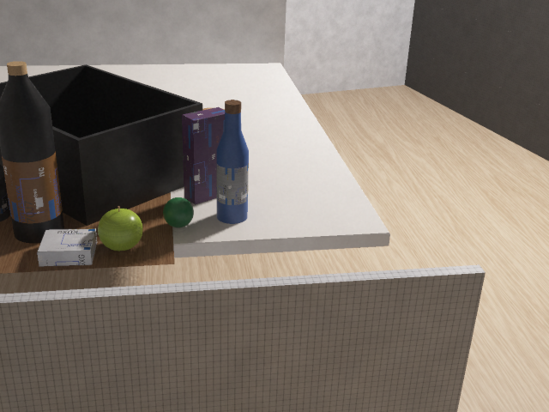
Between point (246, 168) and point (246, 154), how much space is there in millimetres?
29

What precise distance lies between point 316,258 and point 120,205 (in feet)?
4.428

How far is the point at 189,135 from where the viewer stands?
1.319m

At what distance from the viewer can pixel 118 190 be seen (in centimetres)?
131.1

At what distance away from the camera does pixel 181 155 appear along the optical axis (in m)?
1.410

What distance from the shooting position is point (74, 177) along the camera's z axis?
1.253m

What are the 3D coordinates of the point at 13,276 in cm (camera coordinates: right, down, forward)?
(-91.4, 24.8, 240.2)

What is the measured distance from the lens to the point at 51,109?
159.6 cm

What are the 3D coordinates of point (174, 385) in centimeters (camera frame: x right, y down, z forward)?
(-13.7, 24.6, 94.0)

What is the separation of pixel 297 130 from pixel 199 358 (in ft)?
3.126

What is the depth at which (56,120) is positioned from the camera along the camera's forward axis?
161.4 centimetres

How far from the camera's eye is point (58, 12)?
2.163m

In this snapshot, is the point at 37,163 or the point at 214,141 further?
the point at 214,141

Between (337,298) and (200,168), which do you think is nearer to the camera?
(337,298)

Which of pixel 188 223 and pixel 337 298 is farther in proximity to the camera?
pixel 188 223

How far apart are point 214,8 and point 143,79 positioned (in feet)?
1.134

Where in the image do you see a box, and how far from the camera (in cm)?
(67,247), 115.1 cm

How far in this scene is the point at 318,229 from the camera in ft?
4.258
